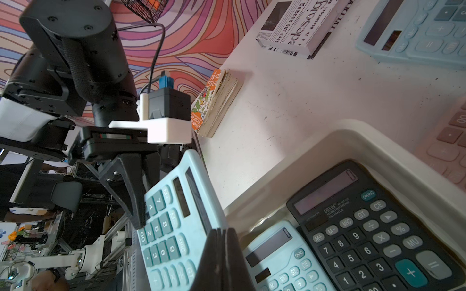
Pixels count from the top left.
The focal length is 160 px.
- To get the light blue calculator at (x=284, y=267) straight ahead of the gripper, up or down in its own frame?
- You'd move down.
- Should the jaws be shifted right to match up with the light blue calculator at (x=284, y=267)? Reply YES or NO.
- YES.
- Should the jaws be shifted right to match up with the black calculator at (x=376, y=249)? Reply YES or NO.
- YES.
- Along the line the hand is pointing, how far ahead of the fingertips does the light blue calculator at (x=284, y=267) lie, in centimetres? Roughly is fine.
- Close to 9 centimetres.
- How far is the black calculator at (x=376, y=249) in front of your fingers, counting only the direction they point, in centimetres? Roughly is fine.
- 6 centimetres forward.
